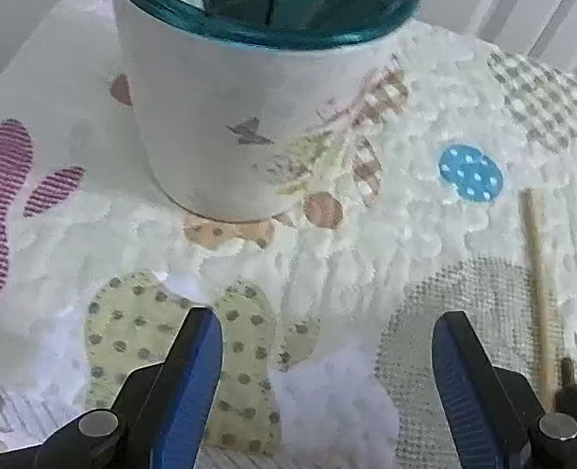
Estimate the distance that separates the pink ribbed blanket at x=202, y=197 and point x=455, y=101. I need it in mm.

I don't see any pink ribbed blanket in this image.

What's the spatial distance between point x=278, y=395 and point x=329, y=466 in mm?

roughly 35 millimetres

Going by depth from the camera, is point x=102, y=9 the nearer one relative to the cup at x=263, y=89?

No.

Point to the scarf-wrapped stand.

I can't find the scarf-wrapped stand in this picture.

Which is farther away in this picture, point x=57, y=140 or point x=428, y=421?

Looks like point x=57, y=140.

